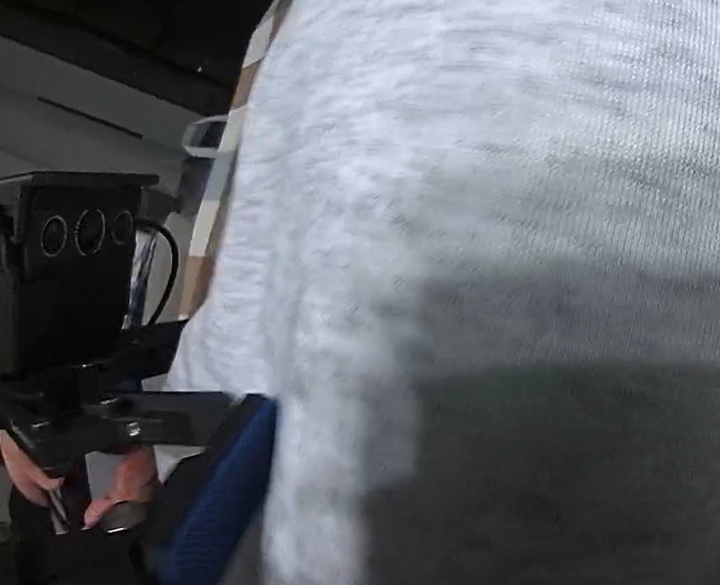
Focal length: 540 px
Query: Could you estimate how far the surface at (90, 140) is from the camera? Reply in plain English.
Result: Judging by eye, the surface at (90, 140) is 8.6 ft from the camera.
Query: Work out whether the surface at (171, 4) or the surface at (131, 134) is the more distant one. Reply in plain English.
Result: Out of the surface at (171, 4) and the surface at (131, 134), the one further from the camera is the surface at (131, 134).
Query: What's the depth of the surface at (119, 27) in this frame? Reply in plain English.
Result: The distance from the camera to the surface at (119, 27) is 6.2 ft.
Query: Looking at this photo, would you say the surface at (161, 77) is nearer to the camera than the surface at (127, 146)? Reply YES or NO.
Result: YES
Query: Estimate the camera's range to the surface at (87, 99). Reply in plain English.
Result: Measured from the camera, the surface at (87, 99) is 7.8 ft away.
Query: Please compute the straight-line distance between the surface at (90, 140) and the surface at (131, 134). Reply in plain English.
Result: A straight line from the surface at (90, 140) to the surface at (131, 134) would be 0.9 ft long.
